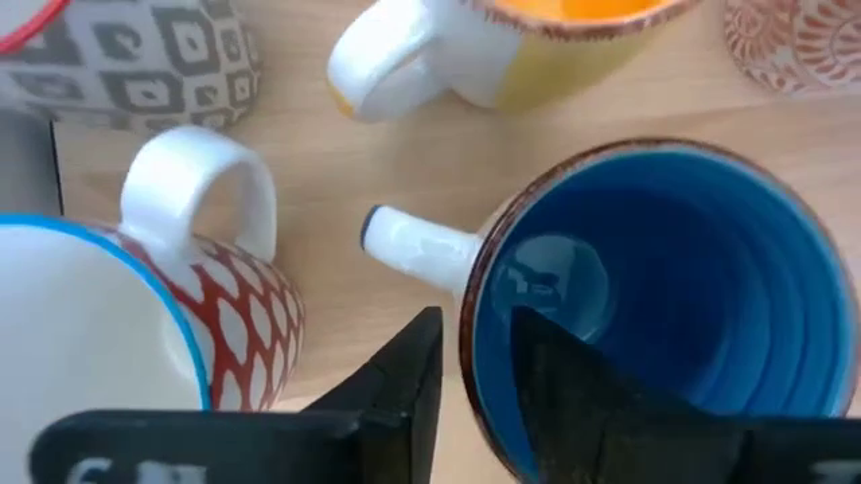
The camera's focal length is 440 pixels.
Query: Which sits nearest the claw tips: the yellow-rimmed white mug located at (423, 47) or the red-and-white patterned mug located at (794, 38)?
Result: yellow-rimmed white mug
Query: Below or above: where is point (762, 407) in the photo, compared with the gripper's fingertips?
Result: below
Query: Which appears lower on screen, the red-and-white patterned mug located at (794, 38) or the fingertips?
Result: the fingertips
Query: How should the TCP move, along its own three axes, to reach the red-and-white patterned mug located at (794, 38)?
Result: 12.5 cm right / 7.4 cm up / 8.3 cm forward
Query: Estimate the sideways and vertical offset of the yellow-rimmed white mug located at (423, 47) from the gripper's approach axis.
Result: 1.3 cm left / 6.6 cm up
